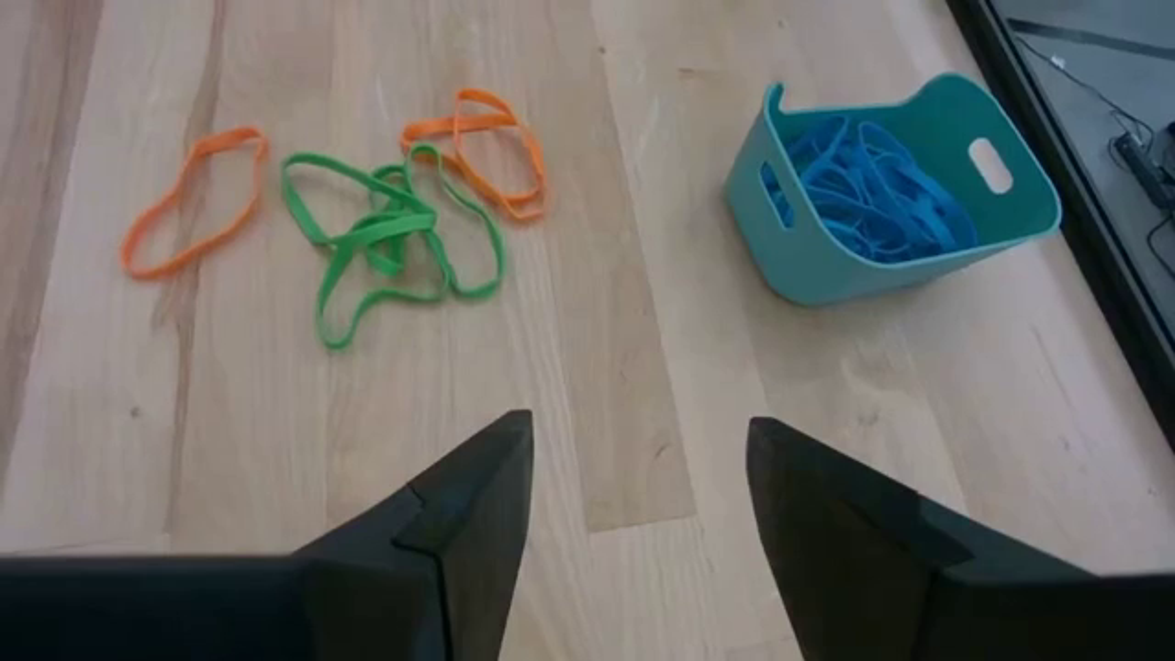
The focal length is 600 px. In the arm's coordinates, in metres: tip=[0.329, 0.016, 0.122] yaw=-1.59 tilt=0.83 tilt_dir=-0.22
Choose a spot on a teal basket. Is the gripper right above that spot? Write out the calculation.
Teal basket: pixel (891, 191)
Where the gripper would land: (542, 529)
Gap right in the image ≈ 0.169 m
Gap up in the image ≈ 0.166 m
Image right, in the arm's axes = (cos(yaw), sin(yaw)) = (cos(-1.59), sin(-1.59)) = (-0.019, -1.000)
Image up, in the arm's axes = (-sin(yaw), cos(yaw)) = (1.000, -0.019)
Move = gap right × image right + gap up × image up = 0.169 × (-0.019, -1.000) + 0.166 × (1.000, -0.019) = (0.163, -0.172) m
Goal = tip + move = (0.329, 0.016) + (0.163, -0.172) = (0.492, -0.156) m
Length of the move = √(0.163² + (-0.172)²) = 0.237 m
Lined up (within 0.02 m)? 0.237 ≥ 0.02, so no
